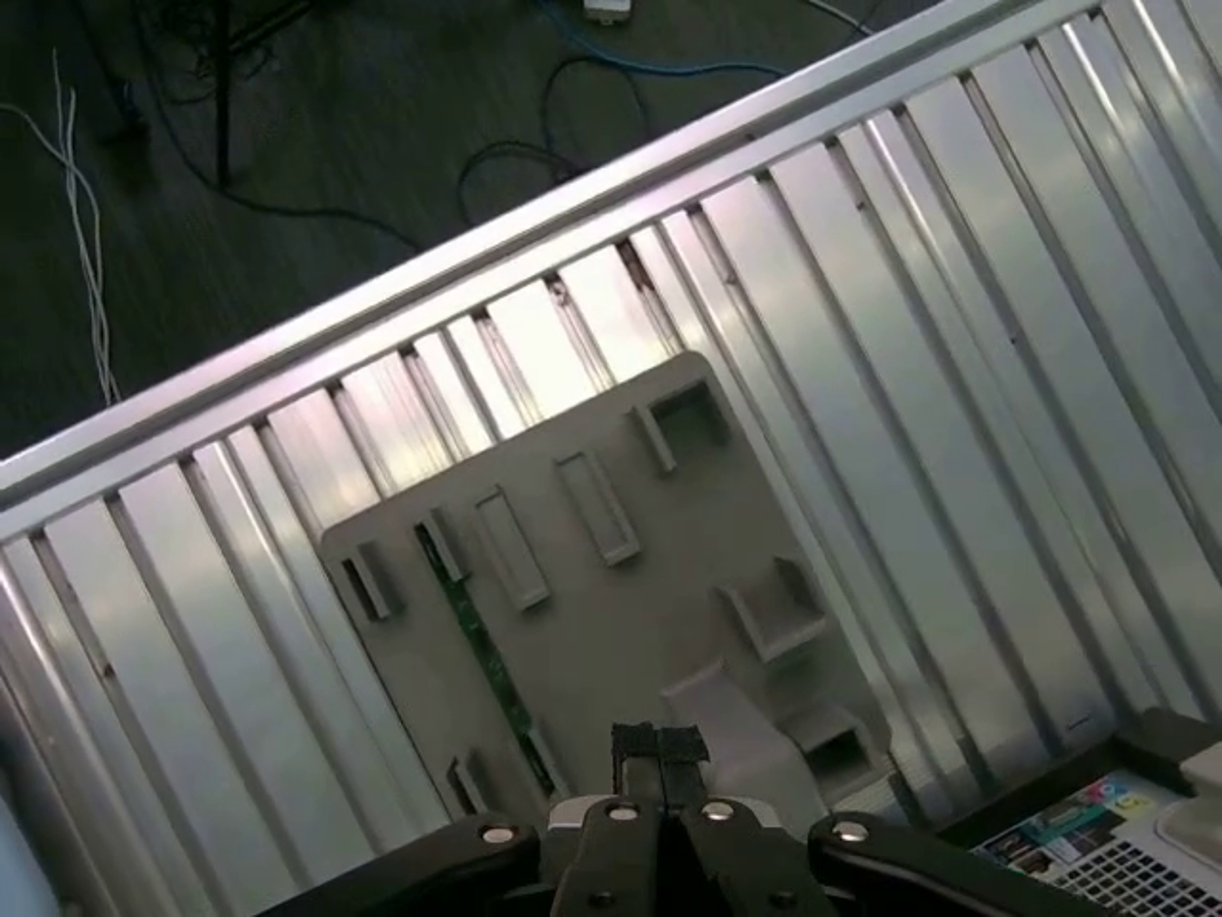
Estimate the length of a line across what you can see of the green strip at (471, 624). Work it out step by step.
Real size ≈ 13.1 cm
Opposite edges: (424, 527), (553, 790)
Size in pixels = √((553 - 424)² + (790 - 527)²) = 293 px
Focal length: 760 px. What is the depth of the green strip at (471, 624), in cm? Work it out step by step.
Distance = focal length × real size / size in pixels = 760 × 13.1 / 293 = 34.0 cm
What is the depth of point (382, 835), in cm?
35.7
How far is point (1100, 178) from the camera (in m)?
0.388
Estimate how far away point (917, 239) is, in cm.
38.3
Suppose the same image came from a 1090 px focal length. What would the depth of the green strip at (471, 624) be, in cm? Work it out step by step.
Distance = focal length × real size / size in pixels = 1090 × 13.1 / 293 = 48.7 cm
